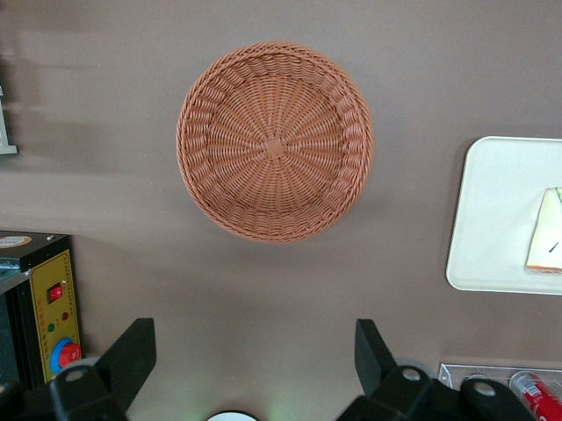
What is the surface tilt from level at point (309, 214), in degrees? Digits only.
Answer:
52
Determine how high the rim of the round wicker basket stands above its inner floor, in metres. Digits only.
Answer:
0.048
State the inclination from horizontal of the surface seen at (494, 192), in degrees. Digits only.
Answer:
1
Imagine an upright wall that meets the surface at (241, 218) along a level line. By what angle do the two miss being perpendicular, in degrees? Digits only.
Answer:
59
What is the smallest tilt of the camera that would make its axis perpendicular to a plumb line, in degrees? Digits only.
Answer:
76
